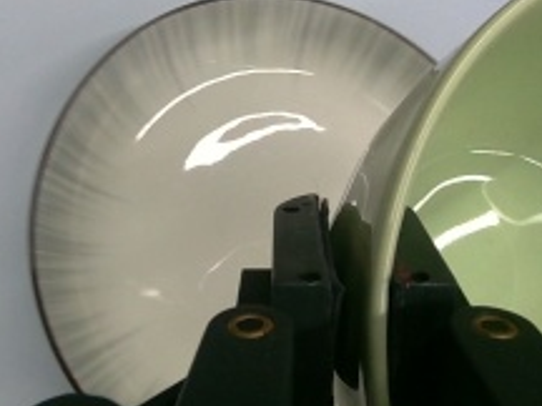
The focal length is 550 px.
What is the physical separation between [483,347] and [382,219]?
2.4 cm

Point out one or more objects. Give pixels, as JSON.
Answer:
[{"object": "plate", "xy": [169, 164]}]

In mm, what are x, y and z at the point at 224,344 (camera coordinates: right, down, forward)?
(-6, 18, 71)

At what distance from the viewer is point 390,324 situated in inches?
3.17

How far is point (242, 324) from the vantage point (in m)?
0.08

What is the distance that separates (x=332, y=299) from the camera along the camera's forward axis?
8.1cm

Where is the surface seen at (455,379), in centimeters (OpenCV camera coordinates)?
(2.5, 2.4, 7.1)

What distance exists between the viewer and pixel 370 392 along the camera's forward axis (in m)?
0.08

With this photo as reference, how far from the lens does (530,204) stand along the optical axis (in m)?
0.18

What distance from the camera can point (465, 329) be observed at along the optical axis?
0.07 m

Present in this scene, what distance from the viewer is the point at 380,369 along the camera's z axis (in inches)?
3.12

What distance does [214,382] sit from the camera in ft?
0.21
